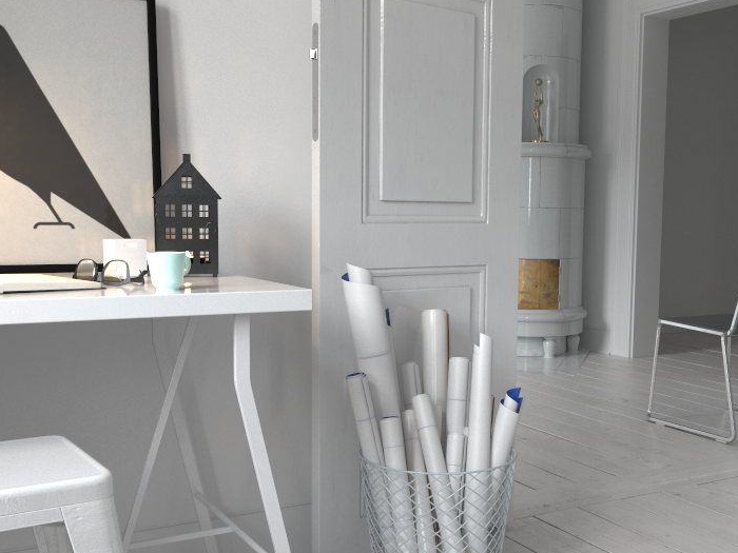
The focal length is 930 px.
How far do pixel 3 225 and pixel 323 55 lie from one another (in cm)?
79

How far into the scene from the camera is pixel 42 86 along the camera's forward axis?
2.02 metres

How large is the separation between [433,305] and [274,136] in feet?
1.94

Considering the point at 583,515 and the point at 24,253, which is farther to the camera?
the point at 583,515

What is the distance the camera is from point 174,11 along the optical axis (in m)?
2.20

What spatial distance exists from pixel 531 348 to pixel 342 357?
3.76 metres

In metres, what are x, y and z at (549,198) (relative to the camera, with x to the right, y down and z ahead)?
(1.11, -0.48, 5.72)

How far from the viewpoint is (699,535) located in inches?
102

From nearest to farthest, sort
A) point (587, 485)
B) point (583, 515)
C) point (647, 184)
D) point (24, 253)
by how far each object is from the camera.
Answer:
point (24, 253)
point (583, 515)
point (587, 485)
point (647, 184)

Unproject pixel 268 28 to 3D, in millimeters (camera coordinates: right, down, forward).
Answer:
(-241, -598, 2300)

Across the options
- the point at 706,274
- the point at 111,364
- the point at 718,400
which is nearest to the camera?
the point at 111,364

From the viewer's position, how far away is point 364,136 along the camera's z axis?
89.8 inches

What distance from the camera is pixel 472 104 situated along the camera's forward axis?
2477 mm

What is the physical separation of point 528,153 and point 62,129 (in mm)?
3994

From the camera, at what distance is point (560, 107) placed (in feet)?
18.9

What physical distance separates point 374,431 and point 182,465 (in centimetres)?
49

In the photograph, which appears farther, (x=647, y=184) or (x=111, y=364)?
(x=647, y=184)

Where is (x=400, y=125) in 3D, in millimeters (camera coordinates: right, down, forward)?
(79, -375, 2340)

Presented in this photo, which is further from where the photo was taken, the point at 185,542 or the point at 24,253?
the point at 185,542

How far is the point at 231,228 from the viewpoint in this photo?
229 cm

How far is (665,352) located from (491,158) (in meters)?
4.02

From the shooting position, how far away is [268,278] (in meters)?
2.34

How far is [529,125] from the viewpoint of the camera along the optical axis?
19.1 ft
